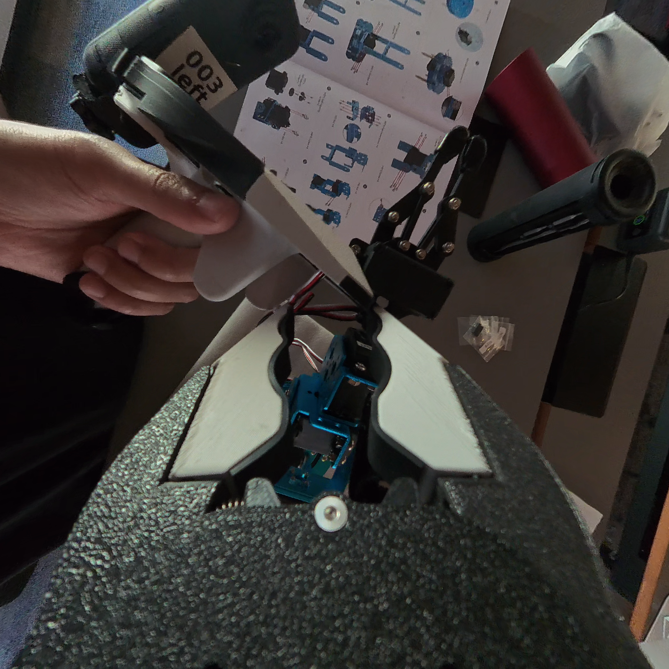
1. depth of the parts bag @ (485, 335)
[mm]
408 millimeters
2. Is the black cylindrical handle @ (561, 206) less than 100 millimeters from the camera? Yes or no?
no
3. Let me know the depth of the illustrated instruction sheet @ (362, 108). [mm]
370 millimeters
4. Estimate the distance between the camera and the point at (533, 90). [mm]
344 millimeters
5. How far is the servo @ (405, 282) from me, looking through this camera (mm)?
123 millimeters
6. Compare the blue brackets @ (325, 398) with the point at (381, 280): which one is closer to the camera?
the point at (381, 280)
